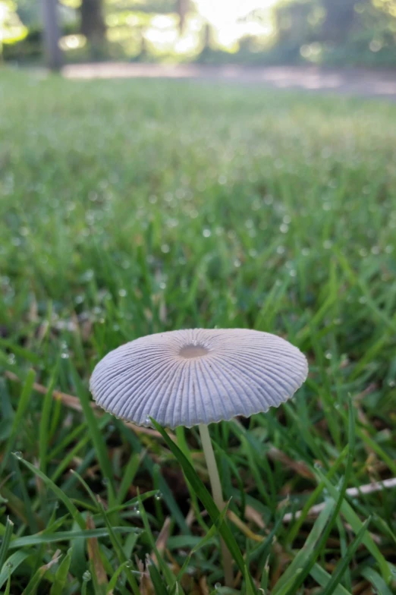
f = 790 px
I'm wondering whether the white mushroom is less wide than 2 cm.

No

the white mushroom or the blade of grass at (94, 433) nearer to camera

The white mushroom

